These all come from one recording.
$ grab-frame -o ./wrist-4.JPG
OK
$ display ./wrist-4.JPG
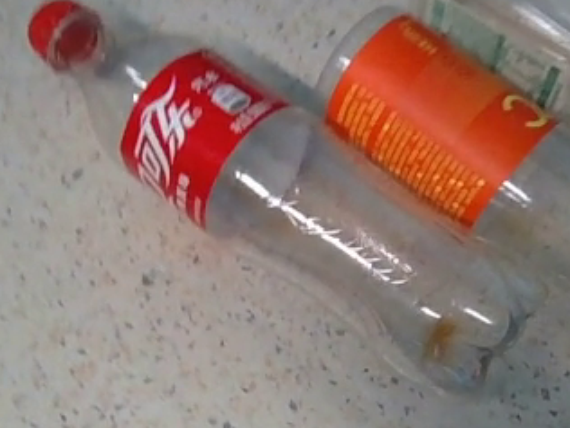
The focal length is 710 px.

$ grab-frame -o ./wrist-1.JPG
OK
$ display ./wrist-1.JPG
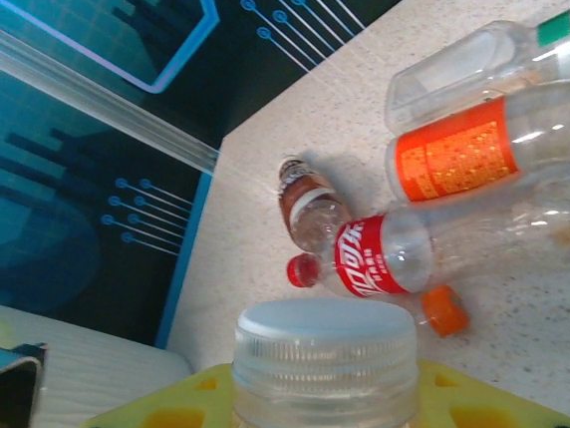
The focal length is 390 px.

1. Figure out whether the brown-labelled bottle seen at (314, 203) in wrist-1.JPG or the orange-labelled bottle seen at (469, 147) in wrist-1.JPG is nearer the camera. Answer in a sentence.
Between the orange-labelled bottle seen at (469, 147) in wrist-1.JPG and the brown-labelled bottle seen at (314, 203) in wrist-1.JPG, the one closer to the camera is the orange-labelled bottle.
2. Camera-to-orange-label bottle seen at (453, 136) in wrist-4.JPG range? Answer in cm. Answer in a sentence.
Seen from the camera, the orange-label bottle seen at (453, 136) in wrist-4.JPG lies at a depth of 26.1cm.
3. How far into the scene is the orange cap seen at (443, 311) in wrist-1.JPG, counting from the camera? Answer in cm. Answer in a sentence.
The depth of the orange cap seen at (443, 311) in wrist-1.JPG is 23.9cm.
